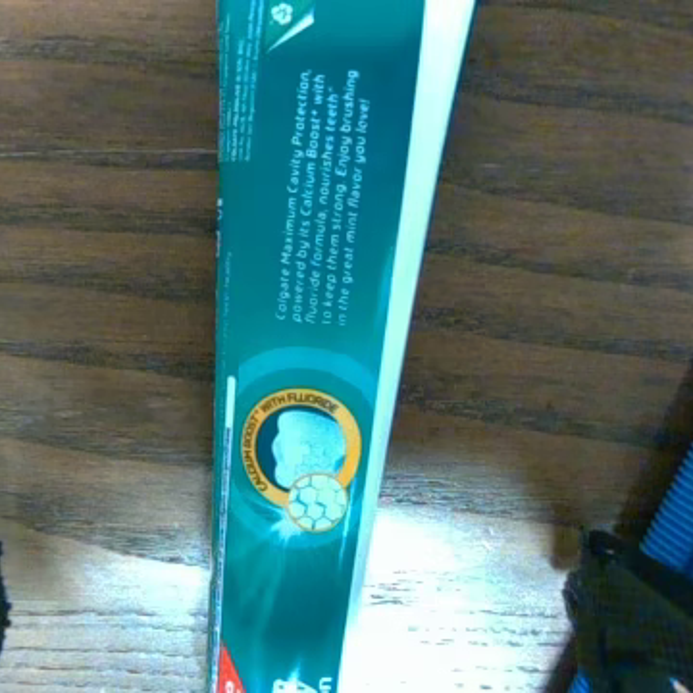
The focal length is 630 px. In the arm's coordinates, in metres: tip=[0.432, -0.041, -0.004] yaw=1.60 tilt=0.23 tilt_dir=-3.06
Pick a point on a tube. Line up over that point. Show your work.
Tube: pixel (339, 68)
Spot straight below the gripper: (268, 568)
Error right in the picture ≈ 0.008 m
Error up in the picture ≈ 0.069 m
Picture right, in the arm's axes = (cos(yaw), sin(yaw)) = (cos(1.60), sin(1.60)) = (-0.029, 1.000)
Picture up, in the arm's axes = (-sin(yaw), cos(yaw)) = (-1.000, -0.029)
Move = error right * picture right + error up * picture up = 0.008 * (-0.029, 1.000) + 0.069 * (-1.000, -0.029) = (-0.069, 0.006) m
New position = tip + move = (0.432, -0.041) + (-0.069, 0.006) = (0.363, -0.035) m
Distance to move = sqrt((-0.069)^2 + 0.006^2) = 0.069 m
Lined up before moving (within 0.02 m)? 0.069 >= 0.02, so no
